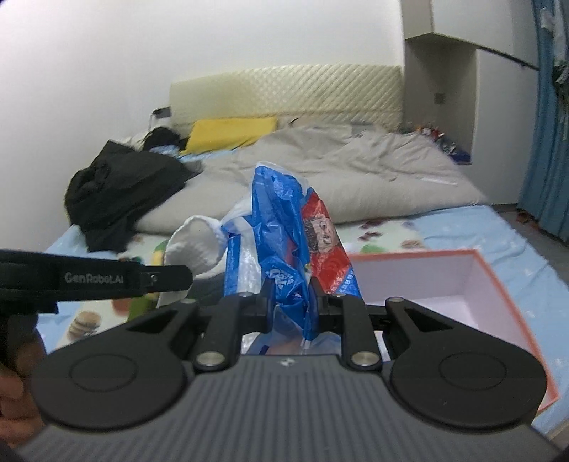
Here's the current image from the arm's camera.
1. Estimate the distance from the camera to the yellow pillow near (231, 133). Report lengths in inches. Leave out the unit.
68
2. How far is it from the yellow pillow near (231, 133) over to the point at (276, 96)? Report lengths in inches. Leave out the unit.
18
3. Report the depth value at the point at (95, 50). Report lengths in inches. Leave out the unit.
50
